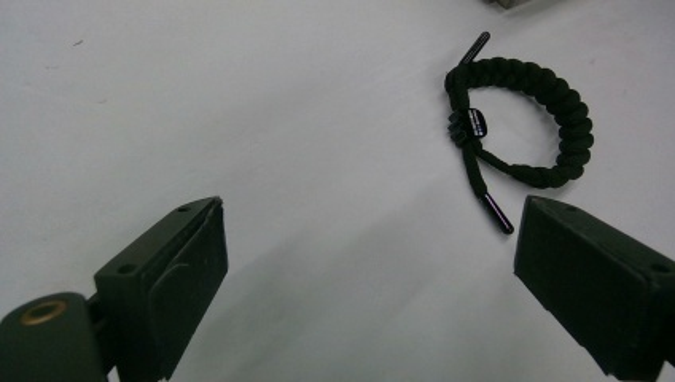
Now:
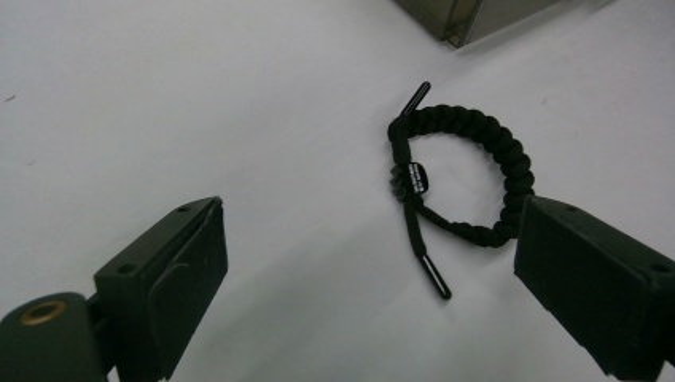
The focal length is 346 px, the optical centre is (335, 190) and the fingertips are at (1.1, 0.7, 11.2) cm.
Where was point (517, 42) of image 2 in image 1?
[564, 5]
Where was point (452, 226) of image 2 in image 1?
[512, 168]
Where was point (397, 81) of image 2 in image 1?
[448, 39]
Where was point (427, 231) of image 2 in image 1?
[487, 172]
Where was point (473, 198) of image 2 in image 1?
[528, 145]
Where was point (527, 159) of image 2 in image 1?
[585, 107]
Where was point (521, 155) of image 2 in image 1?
[578, 103]
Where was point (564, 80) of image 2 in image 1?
[612, 41]
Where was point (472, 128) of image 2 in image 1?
[526, 80]
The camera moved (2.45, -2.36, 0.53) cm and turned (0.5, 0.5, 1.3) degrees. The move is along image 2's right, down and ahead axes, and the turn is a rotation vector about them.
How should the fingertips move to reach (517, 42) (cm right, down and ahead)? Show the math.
In image 1: (564, 5)
Lens distortion: small
Without the rotation = (564, 5) rotated by (-0.5, -0.5, -1.3) degrees = (554, 5)
Disparity in x = 554 - 517 = 37 px
Pixels from centre = 554 - 335 = 219 px
Depth = (focal length * move right - pixels from centre * move ahead) / disparity = (346 * 2.45 - 219 * 0.53) / 37 = (847.7 - 116.07) / 37 = 731.63 / 37 = 19.8 cm
Right of the camera = (x - centre x) * depth / focal length = (517 - 335) * 19.8 / 346 = 10.4 cm
Down from the camera = (y - centre y) * depth / focal length = (42 - 190) * 19.8 / 346 = -8.5 cm
From the fingertips = (right, down, depth) - fingertips = (10.4, -8.5, 19.8) - (1.1, 0.7, 11.2) = (9.3, -9.2, 8.6) cm
If I closed now, would that point be between the fingertips? no
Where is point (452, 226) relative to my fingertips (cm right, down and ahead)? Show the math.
In image 1: (512, 168)
Lens distortion: small
Without the rotation = (512, 168) rotated by (-0.5, -0.5, -1.3) degrees = (508, 167)
Disparity in y = 167 - 226 = -59 px
Pixels from centre = 167 - 190 = -23 px
Depth = (focal length * move down - pixels from centre * move ahead) / disparity = (346 * (-2.36) - (-23) * 0.53) / (-59) = (-816.56 - (-12.19)) / (-59) = -804.37 / (-59) = 13.6 cm
Right of the camera = (x - centre x) * depth / focal length = (452 - 335) * 13.6 / 346 = 4.6 cm
Down from the camera = (y - centre y) * depth / focal length = (226 - 190) * 13.6 / 346 = 1.4 cm
From the fingertips = (right, down, depth) - fingertips = (4.6, 1.4, 13.6) - (1.1, 0.7, 11.2) = (3.5, 0.7, 2.4) cm
If I closed now, would that point be between the fingertips? no
